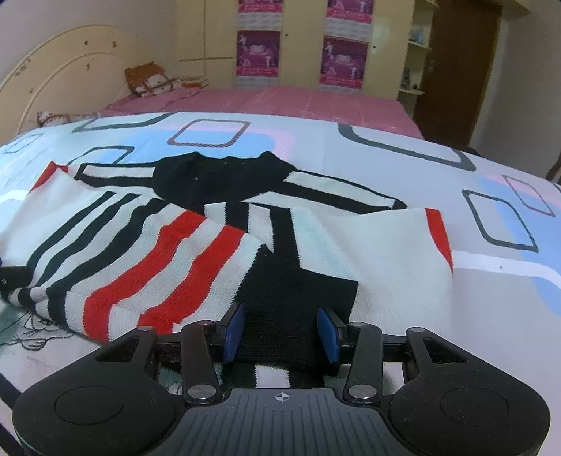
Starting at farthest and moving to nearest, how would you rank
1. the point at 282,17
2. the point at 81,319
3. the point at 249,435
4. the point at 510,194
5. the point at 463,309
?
the point at 282,17 → the point at 510,194 → the point at 463,309 → the point at 81,319 → the point at 249,435

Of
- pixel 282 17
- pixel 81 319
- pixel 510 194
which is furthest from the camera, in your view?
pixel 282 17

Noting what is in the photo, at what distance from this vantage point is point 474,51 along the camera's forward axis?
190.5 cm

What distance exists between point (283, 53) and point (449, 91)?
1817 millimetres

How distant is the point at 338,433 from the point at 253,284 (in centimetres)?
12.9

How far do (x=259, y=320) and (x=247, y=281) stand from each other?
29 millimetres

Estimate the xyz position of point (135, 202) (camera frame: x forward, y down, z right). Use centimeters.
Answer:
(21.5, -2.4, -12.6)

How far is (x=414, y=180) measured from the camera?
31.5 centimetres

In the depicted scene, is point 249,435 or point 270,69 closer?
point 249,435

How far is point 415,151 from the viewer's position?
0.40 meters

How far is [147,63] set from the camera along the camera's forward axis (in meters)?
1.66

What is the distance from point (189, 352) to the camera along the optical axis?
0.07 metres

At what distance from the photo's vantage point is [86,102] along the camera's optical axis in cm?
117.6

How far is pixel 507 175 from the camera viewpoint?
1.262 feet

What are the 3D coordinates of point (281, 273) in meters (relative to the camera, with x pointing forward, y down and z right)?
(0.176, 0.029, 0.001)

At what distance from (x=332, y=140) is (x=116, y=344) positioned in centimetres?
38.0

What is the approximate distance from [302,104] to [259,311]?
4.648 feet

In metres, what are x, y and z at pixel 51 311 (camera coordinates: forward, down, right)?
(0.131, 0.054, -0.156)

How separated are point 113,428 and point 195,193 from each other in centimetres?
23.6

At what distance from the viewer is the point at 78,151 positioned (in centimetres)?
36.4

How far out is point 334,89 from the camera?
7.188 feet

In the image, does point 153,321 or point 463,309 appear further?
point 463,309

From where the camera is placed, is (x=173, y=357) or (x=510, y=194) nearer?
(x=173, y=357)
